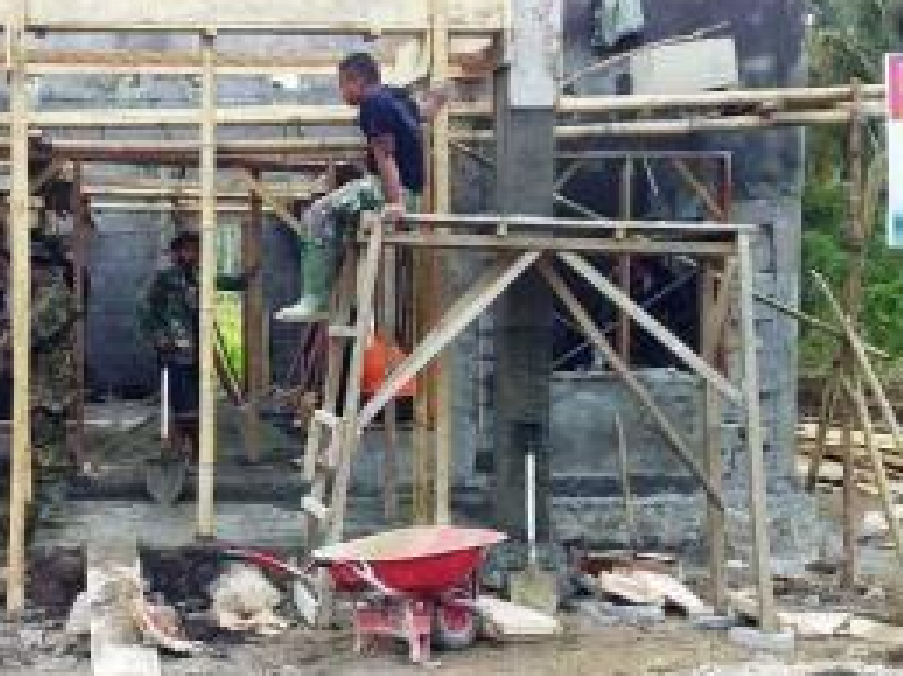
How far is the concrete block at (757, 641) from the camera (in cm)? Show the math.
Edges: (728, 637), (796, 643)
True span ~ 37.7 cm
Apparent span = sqrt((796 - 728)**2 + (643 - 637)**2) = 68 px
Focal length ~ 1650 px
Depth = focal length * true span / apparent span = 1650 * 37.7 / 68 = 914.8 cm
